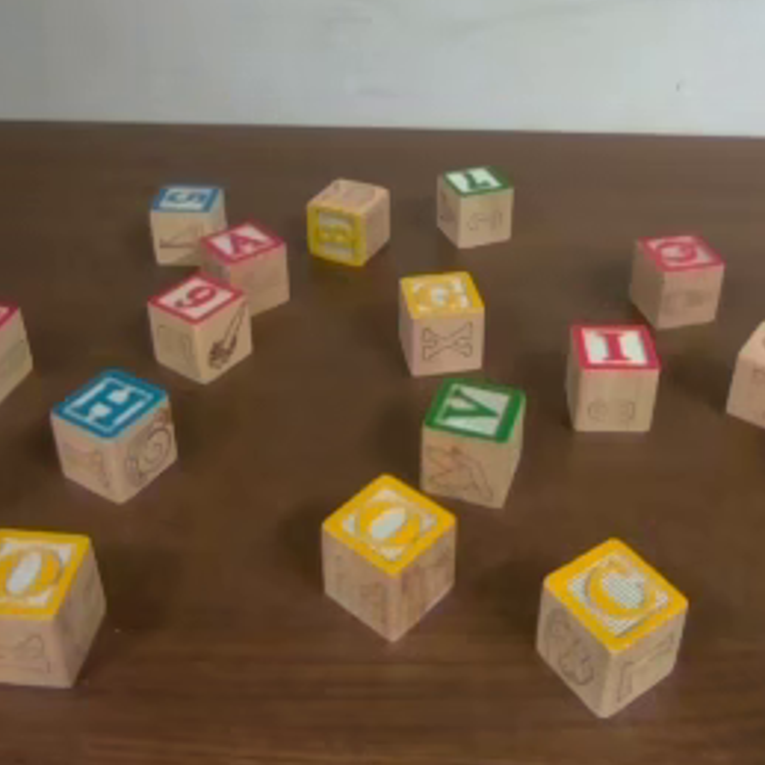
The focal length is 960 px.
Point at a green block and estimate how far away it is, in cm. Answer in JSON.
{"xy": [474, 412], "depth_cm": 33.7}
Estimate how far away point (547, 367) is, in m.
0.408
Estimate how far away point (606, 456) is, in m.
0.363
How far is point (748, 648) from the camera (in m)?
0.291
